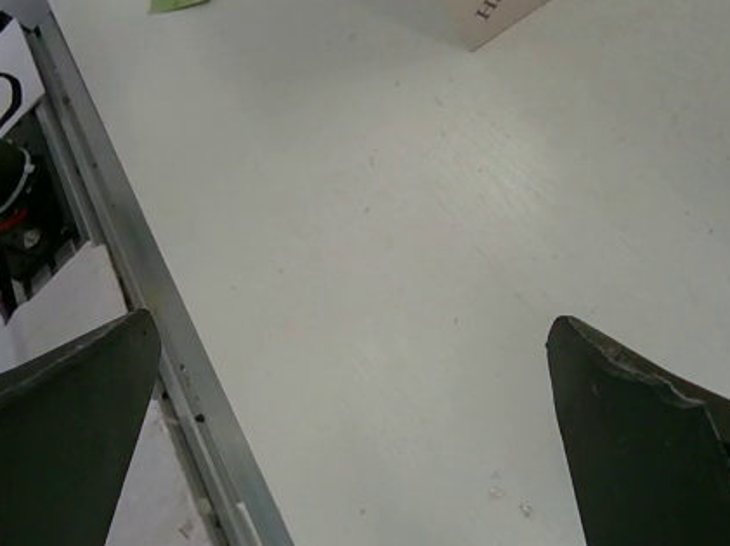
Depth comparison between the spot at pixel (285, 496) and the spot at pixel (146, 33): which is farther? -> spot at pixel (146, 33)
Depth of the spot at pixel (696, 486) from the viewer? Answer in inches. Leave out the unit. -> 3.2
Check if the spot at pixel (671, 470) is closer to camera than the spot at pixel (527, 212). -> yes
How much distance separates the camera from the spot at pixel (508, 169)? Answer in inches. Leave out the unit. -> 14.2
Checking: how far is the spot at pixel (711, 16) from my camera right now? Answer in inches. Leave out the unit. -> 13.1
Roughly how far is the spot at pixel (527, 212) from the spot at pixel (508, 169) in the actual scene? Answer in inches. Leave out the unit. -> 1.2
